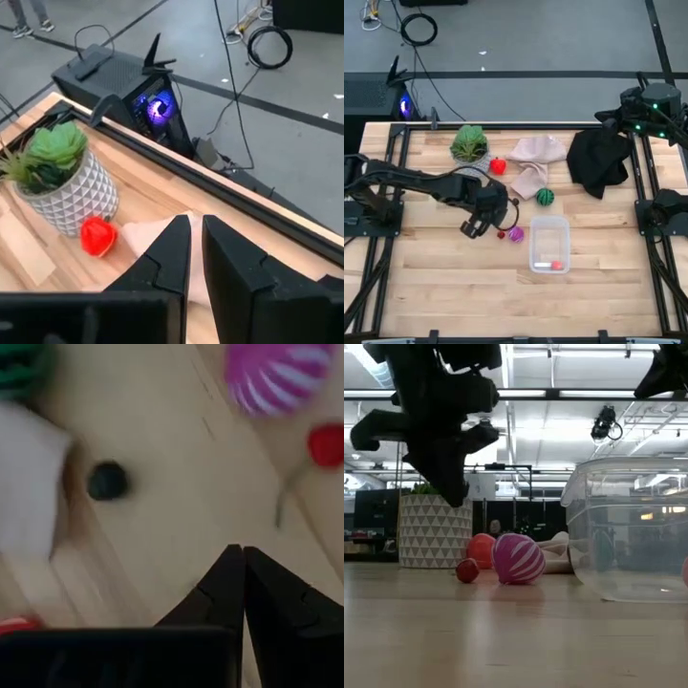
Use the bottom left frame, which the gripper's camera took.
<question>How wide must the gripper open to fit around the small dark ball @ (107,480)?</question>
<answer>1.0 inches.</answer>
